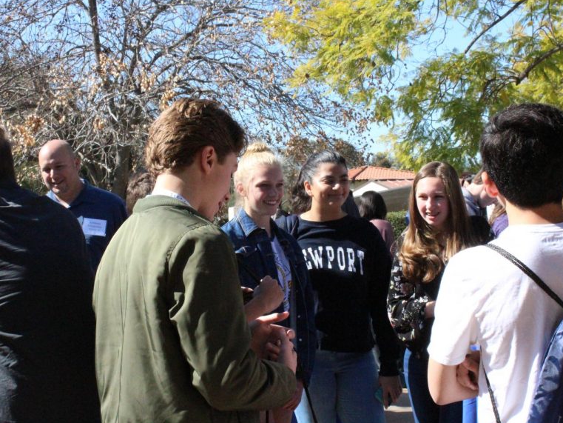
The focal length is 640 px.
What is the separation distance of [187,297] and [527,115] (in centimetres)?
104

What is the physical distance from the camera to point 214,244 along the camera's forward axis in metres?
1.71

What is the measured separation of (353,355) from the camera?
3.63 metres

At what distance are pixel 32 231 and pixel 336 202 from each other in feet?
6.33

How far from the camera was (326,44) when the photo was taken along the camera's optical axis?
31.1 feet

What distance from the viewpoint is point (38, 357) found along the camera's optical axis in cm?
220

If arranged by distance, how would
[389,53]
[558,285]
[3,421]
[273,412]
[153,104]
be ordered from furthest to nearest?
[153,104] > [389,53] > [273,412] > [3,421] > [558,285]

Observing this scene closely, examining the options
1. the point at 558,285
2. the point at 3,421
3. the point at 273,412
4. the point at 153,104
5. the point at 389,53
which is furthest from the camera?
the point at 153,104

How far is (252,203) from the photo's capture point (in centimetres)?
330

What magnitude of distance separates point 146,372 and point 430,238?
2268mm

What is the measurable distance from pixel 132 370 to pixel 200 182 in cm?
58

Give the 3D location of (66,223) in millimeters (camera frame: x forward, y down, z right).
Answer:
(2433, 45, -825)

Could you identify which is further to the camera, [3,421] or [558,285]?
[3,421]

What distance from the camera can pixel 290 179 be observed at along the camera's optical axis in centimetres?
1280

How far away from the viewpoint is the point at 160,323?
170 cm

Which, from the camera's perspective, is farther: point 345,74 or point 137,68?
point 137,68

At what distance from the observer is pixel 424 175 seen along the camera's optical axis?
12.3 ft

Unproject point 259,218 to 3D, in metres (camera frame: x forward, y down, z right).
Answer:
(3.31, 0.03, -0.11)

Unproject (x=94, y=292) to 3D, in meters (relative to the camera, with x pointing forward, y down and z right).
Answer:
(2.04, 0.26, -0.60)

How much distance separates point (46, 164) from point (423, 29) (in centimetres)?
628

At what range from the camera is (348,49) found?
9113mm

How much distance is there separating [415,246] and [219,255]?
208 cm

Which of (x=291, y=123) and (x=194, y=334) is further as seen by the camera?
(x=291, y=123)
